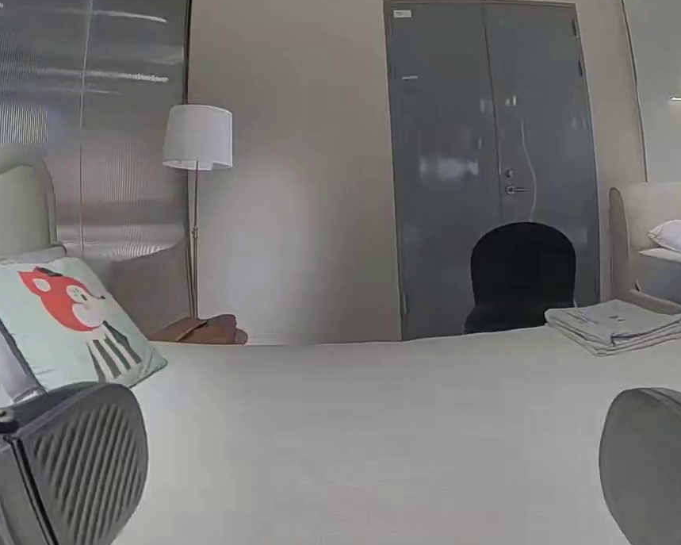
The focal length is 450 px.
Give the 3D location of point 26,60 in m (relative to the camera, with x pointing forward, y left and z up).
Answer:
(1.245, 1.154, 0.683)

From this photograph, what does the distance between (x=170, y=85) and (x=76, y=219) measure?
4.292 ft

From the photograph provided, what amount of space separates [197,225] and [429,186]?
155.0 cm

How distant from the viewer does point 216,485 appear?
0.648 metres

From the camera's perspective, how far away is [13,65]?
3.877 ft

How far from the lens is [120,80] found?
1954mm

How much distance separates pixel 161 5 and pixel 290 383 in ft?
8.026

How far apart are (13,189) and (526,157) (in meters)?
2.841

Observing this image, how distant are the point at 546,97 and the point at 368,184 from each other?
4.544ft

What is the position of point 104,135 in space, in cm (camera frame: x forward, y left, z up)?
(185.2, 111.2, 58.5)

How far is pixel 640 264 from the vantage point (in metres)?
2.528

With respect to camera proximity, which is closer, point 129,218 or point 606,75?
point 129,218

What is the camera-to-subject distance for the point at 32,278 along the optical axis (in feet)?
2.968

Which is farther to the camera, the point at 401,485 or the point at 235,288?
the point at 235,288

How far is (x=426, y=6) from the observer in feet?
8.674

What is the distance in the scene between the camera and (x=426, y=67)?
2711 millimetres

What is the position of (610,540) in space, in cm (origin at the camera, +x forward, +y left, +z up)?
(42.2, -30.4, -34.0)

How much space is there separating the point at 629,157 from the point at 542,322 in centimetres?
186.1

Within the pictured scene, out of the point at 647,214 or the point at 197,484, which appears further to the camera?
the point at 647,214

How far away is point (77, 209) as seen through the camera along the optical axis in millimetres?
1675

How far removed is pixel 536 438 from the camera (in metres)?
0.700

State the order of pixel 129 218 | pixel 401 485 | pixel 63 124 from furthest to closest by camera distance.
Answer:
pixel 129 218
pixel 63 124
pixel 401 485

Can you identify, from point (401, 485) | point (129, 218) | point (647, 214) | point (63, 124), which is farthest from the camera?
point (647, 214)
